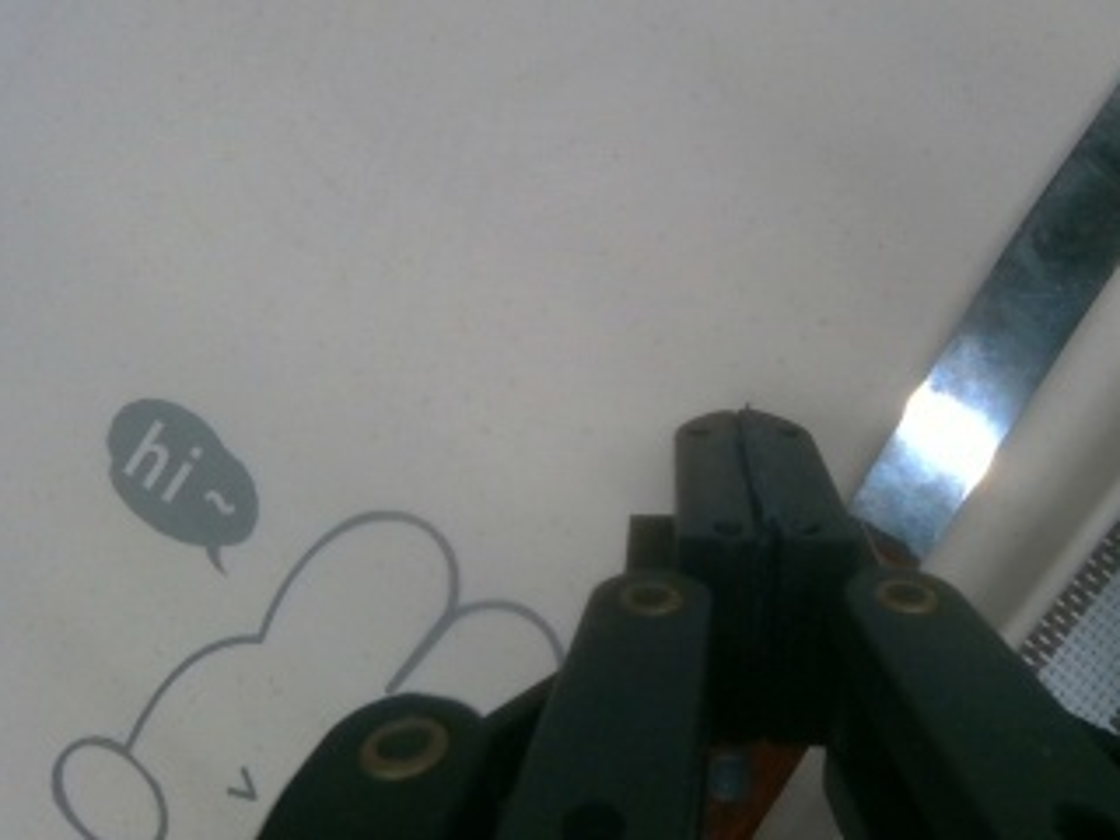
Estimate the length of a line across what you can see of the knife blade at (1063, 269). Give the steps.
Real size ≈ 1.5 cm
Endpoints: (1012, 236), (1097, 292)
Size in pixels = √((1097 − 1012)² + (292 − 236)²) = 102 px
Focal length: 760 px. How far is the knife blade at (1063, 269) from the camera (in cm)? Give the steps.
Depth = focal length × real size / size in pixels = 760 × 1.5 / 102 = 11.2 cm
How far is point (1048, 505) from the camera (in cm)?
11.0
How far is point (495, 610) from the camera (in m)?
0.118
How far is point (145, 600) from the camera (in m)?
0.124
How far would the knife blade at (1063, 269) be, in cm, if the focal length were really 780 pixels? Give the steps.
Depth = focal length × real size / size in pixels = 780 × 1.5 / 102 = 11.5 cm
